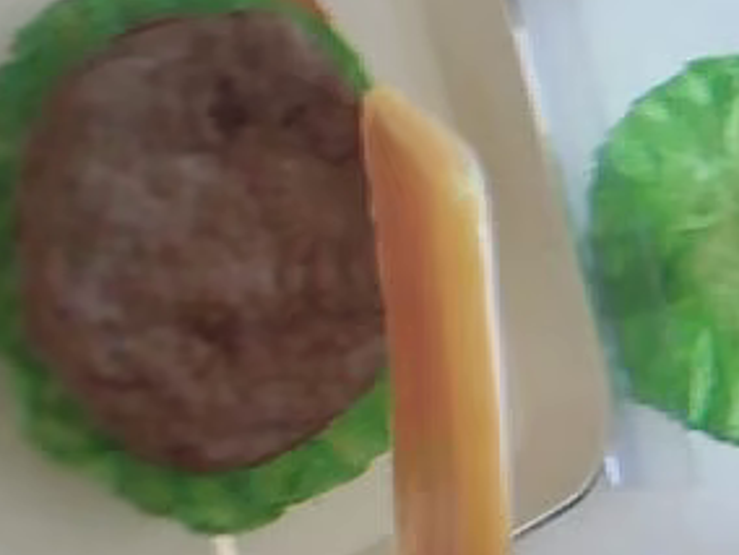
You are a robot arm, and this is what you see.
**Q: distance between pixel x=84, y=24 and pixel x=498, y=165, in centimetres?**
about 12 centimetres

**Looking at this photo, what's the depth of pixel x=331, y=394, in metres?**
about 0.26 metres

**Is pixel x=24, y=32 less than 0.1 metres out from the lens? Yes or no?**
no

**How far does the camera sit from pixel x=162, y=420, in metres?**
about 0.24 metres

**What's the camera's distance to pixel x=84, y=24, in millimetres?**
about 267 millimetres

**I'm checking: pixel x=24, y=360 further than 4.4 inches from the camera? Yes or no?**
yes

